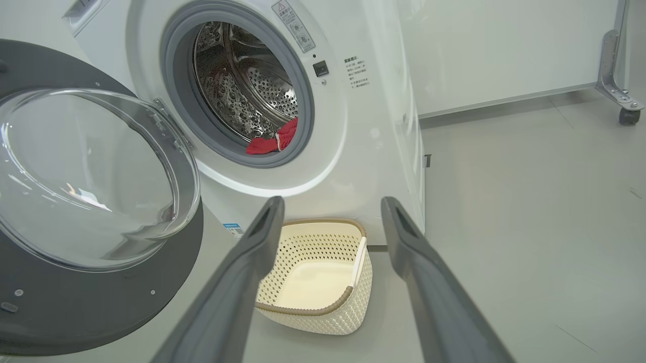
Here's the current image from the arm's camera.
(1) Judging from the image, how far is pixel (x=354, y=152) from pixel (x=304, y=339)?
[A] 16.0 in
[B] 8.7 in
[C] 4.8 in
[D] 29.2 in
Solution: A
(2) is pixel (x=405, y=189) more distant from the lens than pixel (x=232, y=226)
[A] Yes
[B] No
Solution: B
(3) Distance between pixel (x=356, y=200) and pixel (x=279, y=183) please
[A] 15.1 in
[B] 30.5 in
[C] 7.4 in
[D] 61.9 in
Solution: C
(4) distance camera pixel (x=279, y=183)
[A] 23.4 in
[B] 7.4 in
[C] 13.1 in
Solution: A
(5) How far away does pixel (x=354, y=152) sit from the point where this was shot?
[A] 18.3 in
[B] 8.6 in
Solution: A
